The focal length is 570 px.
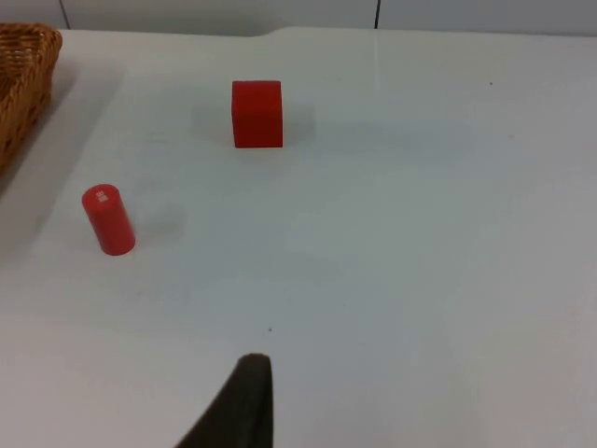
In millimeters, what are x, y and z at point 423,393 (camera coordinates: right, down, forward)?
(91, 111, 415)

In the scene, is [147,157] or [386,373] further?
[147,157]

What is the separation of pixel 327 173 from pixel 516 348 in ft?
0.78

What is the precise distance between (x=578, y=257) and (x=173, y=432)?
1.209ft

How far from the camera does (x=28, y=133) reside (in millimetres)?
584

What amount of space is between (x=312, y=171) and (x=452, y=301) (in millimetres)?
192

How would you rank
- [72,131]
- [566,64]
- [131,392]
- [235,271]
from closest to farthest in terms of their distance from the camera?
[131,392]
[235,271]
[72,131]
[566,64]

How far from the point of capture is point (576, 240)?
515 millimetres

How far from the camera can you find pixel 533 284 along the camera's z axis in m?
0.48

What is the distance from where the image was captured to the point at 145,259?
489 millimetres

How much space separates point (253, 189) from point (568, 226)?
11.59 inches

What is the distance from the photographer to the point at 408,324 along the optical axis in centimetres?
45.3

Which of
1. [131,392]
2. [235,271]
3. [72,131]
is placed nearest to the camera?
[131,392]

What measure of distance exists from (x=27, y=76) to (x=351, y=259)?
1.160 ft

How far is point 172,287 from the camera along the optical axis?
471 mm

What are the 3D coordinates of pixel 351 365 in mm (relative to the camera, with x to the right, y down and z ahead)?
(40, 94, 428)

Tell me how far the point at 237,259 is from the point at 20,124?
26.4 centimetres

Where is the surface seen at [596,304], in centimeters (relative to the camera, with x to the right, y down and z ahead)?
(24.5, 5.3, 47.0)

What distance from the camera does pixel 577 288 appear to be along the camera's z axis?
0.48 meters

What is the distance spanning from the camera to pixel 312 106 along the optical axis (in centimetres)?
63.6

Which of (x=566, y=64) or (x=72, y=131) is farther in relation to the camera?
(x=566, y=64)

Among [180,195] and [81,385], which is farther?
[180,195]

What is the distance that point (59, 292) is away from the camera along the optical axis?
1.527 ft
